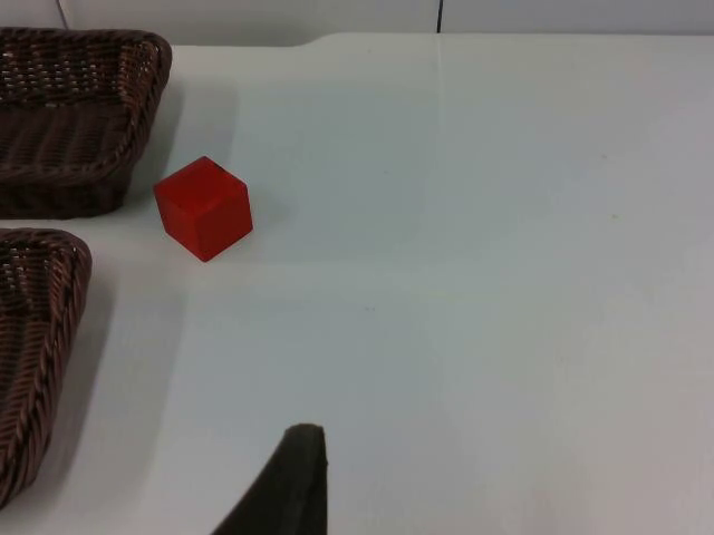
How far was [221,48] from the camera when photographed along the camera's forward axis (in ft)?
2.320

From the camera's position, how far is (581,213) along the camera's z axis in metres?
0.550

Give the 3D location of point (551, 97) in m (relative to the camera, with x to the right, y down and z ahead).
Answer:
(0.187, -0.181, 0.653)

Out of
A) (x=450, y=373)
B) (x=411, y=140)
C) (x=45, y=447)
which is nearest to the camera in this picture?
(x=45, y=447)

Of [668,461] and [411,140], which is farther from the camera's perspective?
[411,140]

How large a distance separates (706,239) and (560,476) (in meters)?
0.247

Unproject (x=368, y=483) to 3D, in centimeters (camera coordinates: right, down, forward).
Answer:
(0.8, 11.6, 40.3)

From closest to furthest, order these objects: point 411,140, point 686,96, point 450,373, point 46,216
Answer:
point 450,373 < point 46,216 < point 411,140 < point 686,96

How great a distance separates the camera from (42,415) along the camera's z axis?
36.9cm

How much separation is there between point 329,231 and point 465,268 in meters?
0.111

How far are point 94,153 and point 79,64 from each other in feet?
0.304

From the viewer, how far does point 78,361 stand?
460 millimetres

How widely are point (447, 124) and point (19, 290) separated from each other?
15.08 inches

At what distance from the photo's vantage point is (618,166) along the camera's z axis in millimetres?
588

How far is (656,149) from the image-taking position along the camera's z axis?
0.602 metres

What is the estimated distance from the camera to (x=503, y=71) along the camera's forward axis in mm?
681

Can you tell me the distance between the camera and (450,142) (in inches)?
24.00

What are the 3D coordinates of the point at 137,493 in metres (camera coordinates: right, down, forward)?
(-0.127, 0.121, 0.400)

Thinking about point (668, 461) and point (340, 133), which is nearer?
point (668, 461)

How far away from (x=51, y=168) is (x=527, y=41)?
0.488 meters

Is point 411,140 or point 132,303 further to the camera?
point 411,140

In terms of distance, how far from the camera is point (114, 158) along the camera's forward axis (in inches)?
19.29

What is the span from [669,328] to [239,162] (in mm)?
366
